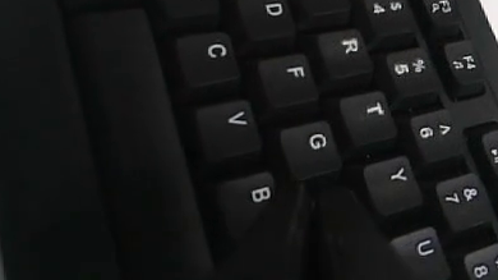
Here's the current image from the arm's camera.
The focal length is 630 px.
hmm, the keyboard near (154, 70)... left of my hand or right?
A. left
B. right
A
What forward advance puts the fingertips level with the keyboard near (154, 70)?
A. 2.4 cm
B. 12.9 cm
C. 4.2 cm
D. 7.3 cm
C
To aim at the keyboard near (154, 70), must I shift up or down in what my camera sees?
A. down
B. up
B
